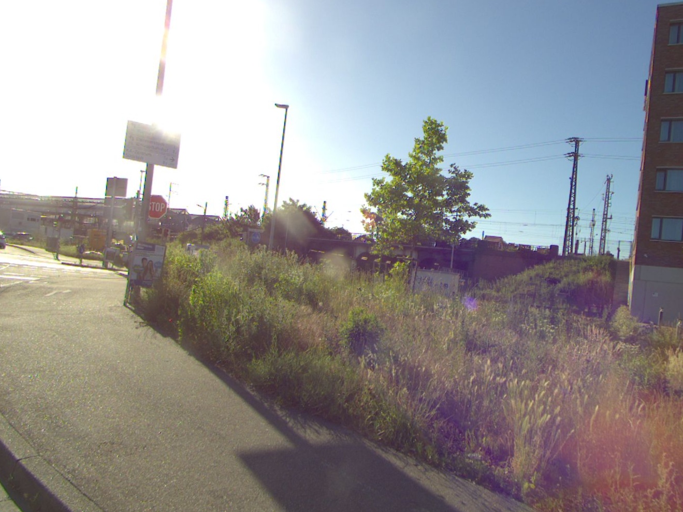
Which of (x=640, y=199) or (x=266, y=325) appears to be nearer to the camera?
(x=266, y=325)

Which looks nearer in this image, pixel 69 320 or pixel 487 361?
pixel 487 361

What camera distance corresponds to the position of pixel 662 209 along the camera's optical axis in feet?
99.0

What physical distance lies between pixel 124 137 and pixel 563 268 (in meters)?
42.1

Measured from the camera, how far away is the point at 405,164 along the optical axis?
17.8 m

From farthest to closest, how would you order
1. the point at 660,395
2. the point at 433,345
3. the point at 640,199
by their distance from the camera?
1. the point at 640,199
2. the point at 433,345
3. the point at 660,395

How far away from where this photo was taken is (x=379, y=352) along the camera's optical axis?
20.1 ft

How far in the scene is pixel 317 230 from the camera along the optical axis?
66921 mm

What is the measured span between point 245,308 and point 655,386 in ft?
15.4

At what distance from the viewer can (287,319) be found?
6.30 metres

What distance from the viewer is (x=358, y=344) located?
6.13m

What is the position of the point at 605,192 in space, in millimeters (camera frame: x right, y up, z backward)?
(39674, 9230, -73264)

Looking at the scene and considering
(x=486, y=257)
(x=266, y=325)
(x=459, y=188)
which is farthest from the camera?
(x=486, y=257)

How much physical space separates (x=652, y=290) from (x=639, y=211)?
657cm

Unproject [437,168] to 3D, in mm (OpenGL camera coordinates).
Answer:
(3498, 3050, -18354)

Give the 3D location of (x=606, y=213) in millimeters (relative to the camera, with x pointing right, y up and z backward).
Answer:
(39782, 6202, -73065)

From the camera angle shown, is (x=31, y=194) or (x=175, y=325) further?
(x=31, y=194)

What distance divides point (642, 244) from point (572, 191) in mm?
37612

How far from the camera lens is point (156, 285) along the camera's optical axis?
913cm

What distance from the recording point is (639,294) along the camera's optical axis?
3046 cm

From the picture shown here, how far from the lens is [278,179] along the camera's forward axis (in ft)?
83.7

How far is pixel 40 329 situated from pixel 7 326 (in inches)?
16.2

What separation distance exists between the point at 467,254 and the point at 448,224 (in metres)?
38.1
